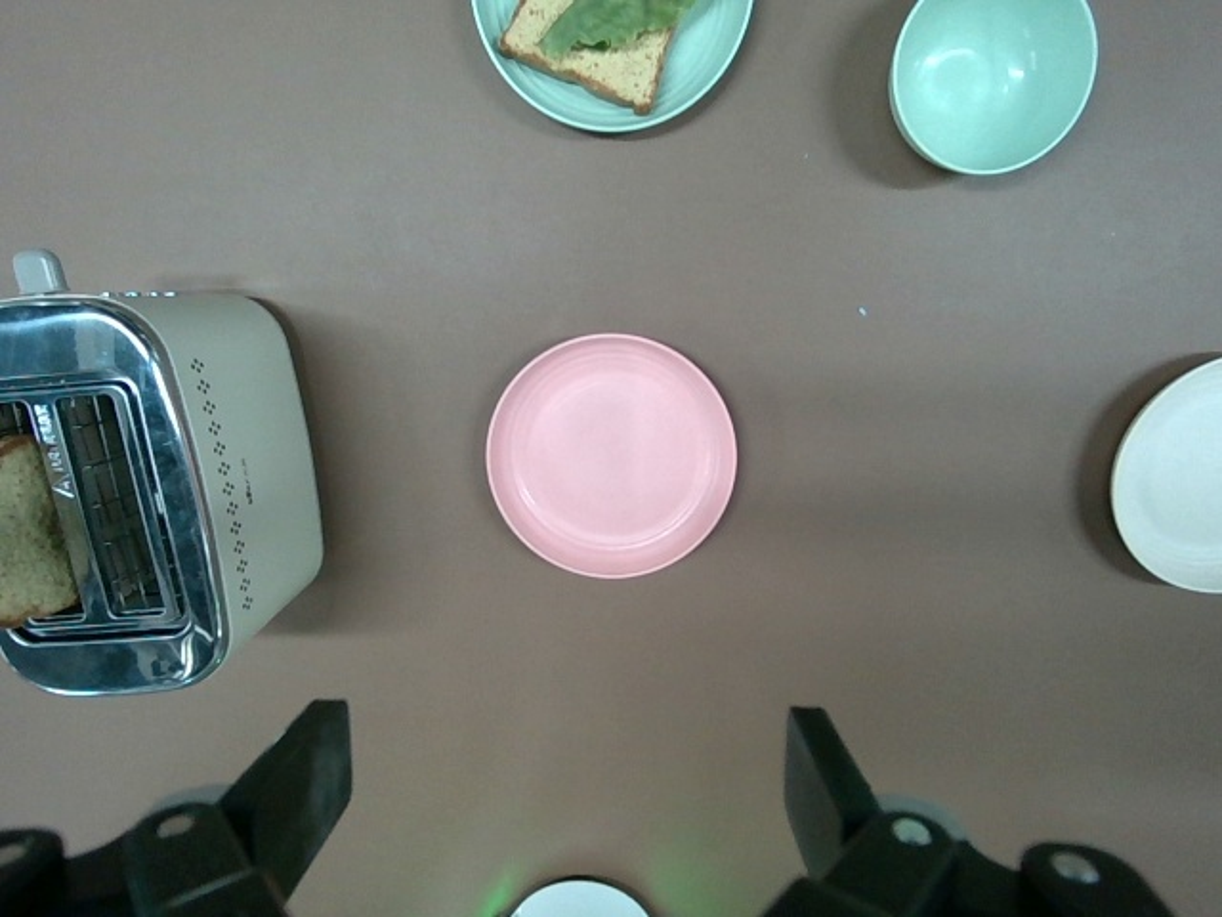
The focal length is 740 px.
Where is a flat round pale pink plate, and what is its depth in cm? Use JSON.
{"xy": [611, 457], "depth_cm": 61.1}
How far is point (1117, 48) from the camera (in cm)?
53.7
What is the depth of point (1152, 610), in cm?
63.5
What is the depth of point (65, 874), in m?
0.101
